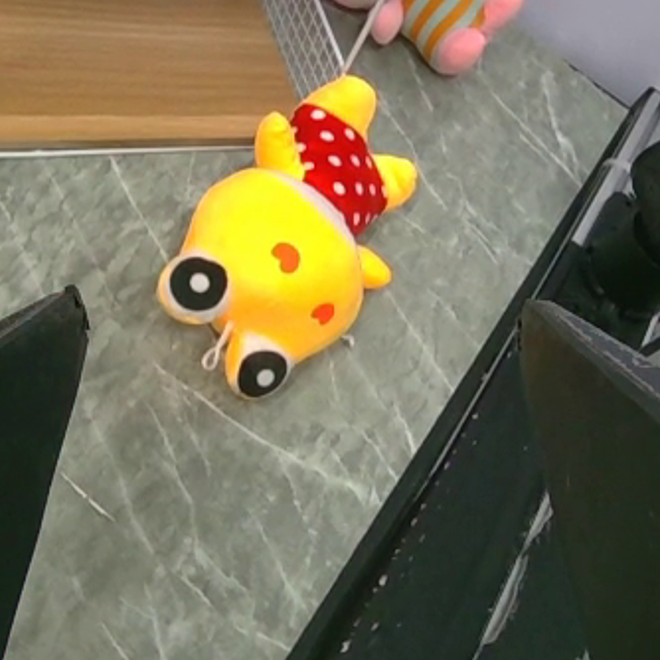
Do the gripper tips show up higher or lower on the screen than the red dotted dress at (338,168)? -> In the photo, the gripper tips appear lower than the red dotted dress at (338,168).
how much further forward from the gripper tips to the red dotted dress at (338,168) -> Still 0.249 m.
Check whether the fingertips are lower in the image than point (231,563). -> No.
